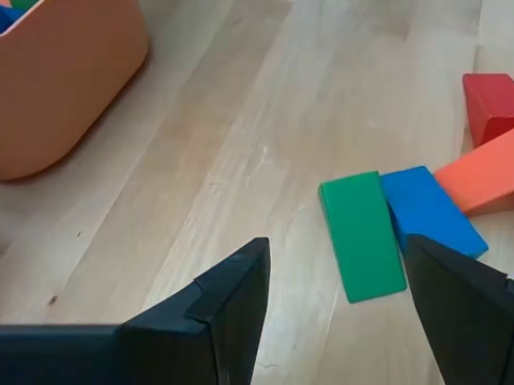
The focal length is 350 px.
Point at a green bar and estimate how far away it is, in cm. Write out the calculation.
Location: (352, 197)
Endpoints: (347, 176), (377, 297)
Span in pixels = √((377 - 347)² + (297 - 176)²) = 125 px
Real span ≈ 6.1 cm
Depth = focal length · real span / span in pixels = 350 · 6.1 / 125 = 17.1 cm
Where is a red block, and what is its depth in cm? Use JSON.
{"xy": [502, 107], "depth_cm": 18.8}
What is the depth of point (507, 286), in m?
0.070
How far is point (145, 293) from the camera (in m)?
0.177
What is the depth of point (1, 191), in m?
0.212
